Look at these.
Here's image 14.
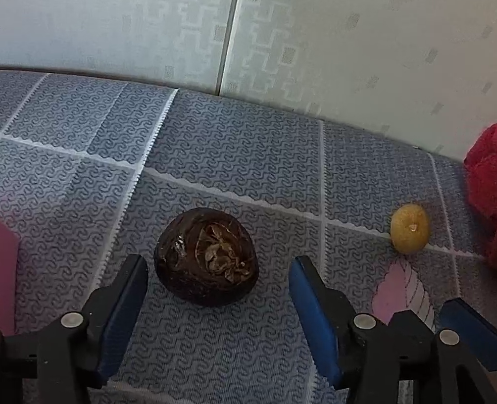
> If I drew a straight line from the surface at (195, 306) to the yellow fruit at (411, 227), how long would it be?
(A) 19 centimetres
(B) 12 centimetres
(B)
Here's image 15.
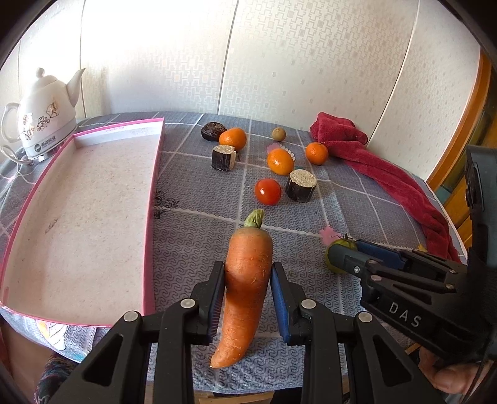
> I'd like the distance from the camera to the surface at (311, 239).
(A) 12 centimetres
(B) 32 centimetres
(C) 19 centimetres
(C)
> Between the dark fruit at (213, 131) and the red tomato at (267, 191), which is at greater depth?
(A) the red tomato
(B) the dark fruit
(B)
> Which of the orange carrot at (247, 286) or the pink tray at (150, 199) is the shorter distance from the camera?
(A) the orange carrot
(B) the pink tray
(A)
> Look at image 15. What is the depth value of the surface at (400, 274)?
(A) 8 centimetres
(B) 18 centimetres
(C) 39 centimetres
(A)
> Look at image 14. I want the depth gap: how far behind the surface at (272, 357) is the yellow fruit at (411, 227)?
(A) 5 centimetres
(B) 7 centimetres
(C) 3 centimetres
(C)
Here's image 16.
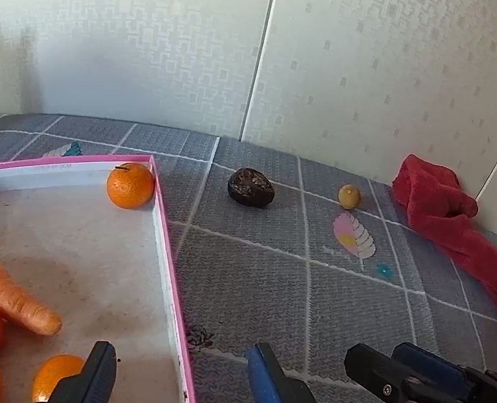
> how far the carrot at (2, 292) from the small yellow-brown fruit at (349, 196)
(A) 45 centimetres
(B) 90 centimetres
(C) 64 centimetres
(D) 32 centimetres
(D)
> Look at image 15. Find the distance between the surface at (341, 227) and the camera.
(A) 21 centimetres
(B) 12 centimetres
(A)
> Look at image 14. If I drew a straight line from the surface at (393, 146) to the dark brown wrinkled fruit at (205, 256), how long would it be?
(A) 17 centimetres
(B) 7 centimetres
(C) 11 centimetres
(A)
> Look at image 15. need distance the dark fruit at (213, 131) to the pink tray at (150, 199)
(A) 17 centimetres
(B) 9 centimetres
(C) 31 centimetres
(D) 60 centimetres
(A)
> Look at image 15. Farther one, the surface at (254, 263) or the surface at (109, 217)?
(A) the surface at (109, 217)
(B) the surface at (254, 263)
(A)
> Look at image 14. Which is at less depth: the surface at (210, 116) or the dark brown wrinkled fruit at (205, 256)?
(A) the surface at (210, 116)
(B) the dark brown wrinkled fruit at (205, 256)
(B)
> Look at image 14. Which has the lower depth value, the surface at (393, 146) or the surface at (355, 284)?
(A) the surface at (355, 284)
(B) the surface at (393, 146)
(A)
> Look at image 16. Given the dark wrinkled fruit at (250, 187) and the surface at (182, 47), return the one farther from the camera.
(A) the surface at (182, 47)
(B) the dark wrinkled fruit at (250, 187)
(A)
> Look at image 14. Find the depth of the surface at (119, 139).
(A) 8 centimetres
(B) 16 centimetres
(B)
